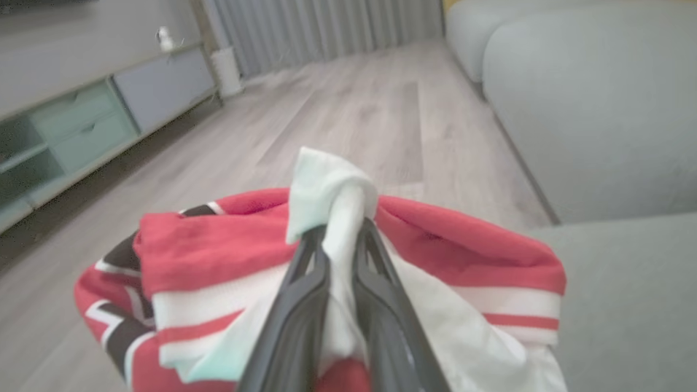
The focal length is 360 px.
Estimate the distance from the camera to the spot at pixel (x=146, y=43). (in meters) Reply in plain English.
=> The z-distance from the camera to the spot at pixel (x=146, y=43) is 2.41 metres.
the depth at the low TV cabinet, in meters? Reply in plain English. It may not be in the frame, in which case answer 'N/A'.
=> The z-distance from the camera to the low TV cabinet is 1.40 metres.
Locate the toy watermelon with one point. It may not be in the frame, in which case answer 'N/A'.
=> N/A
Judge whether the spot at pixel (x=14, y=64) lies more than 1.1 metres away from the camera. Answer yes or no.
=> yes
